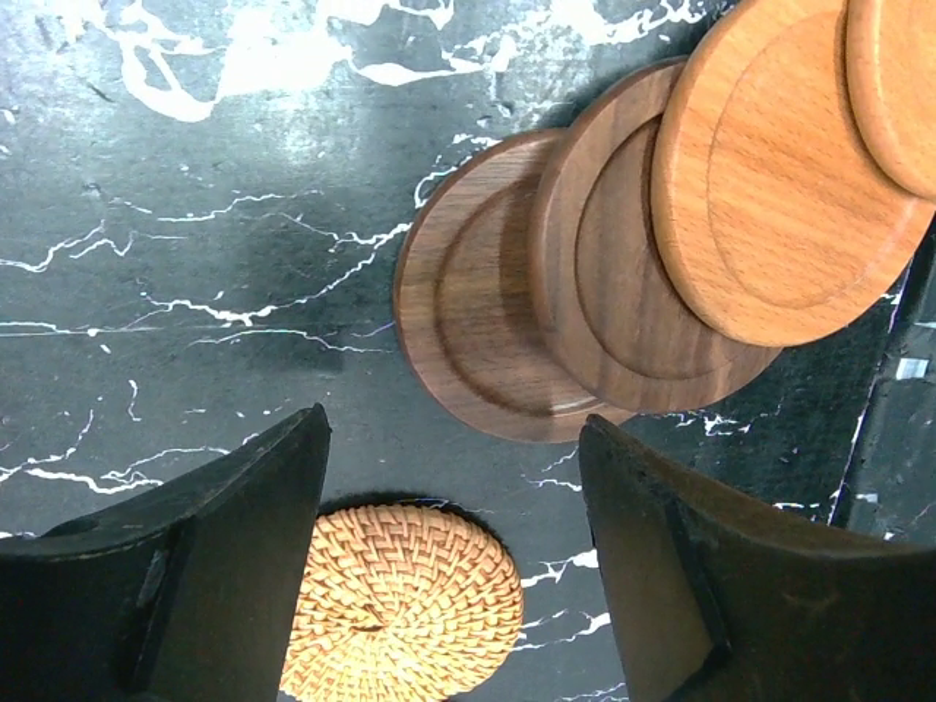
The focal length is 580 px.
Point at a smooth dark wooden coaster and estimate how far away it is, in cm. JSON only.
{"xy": [619, 328], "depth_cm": 14.4}
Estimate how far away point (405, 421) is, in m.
0.175
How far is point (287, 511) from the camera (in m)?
0.117
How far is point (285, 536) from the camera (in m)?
0.116
